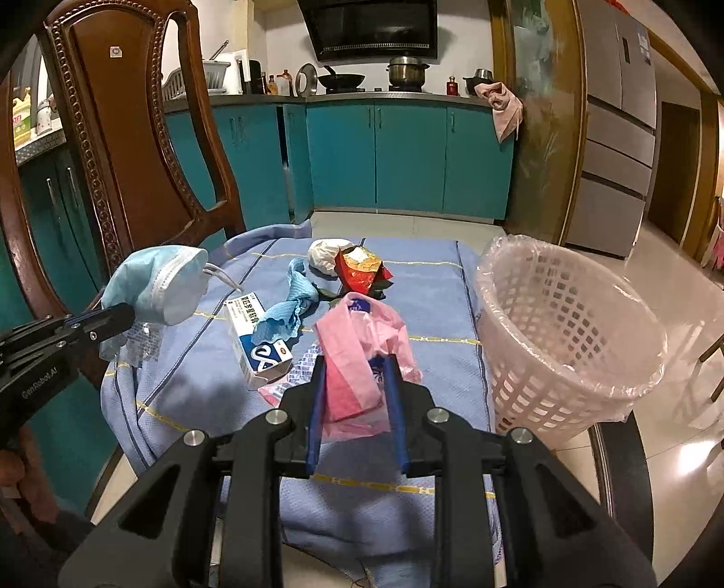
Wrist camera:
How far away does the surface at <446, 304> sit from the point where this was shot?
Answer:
32.1cm
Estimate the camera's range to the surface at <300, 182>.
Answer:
151.7cm
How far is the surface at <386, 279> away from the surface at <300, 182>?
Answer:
136.9cm
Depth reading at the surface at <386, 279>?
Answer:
36.1cm
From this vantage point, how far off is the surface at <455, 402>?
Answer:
21.3cm
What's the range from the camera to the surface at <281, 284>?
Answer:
38.1cm
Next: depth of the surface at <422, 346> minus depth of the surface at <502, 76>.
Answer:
-98.9cm
